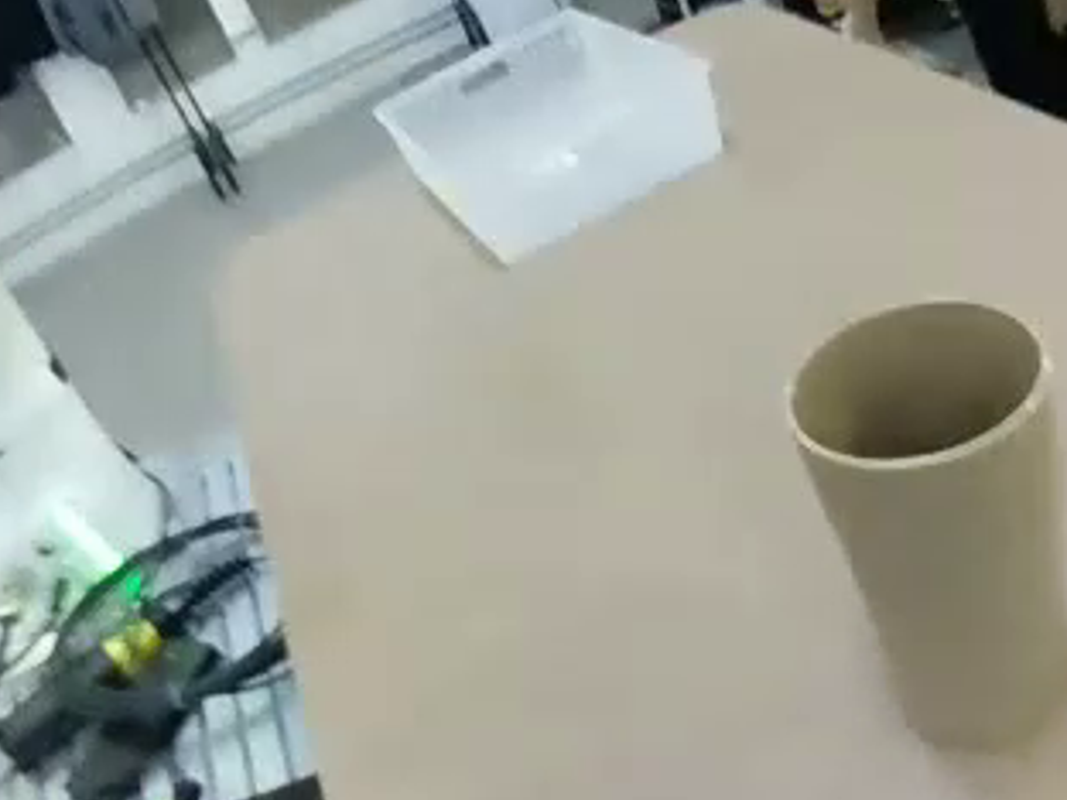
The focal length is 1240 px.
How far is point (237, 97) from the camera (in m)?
3.835
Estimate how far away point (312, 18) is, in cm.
380.1
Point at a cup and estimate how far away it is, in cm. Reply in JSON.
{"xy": [938, 517], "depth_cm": 36.8}
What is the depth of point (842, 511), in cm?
38.6
